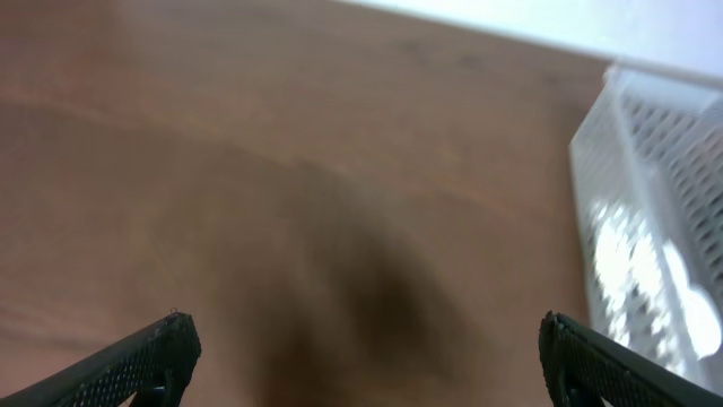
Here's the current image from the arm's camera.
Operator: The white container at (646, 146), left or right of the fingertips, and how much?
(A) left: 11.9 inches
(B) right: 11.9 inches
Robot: B
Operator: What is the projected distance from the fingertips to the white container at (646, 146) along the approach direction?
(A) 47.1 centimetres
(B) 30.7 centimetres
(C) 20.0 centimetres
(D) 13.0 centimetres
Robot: B
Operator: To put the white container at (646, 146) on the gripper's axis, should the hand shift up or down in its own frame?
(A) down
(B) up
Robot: A
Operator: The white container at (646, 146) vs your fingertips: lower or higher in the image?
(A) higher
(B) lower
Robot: A
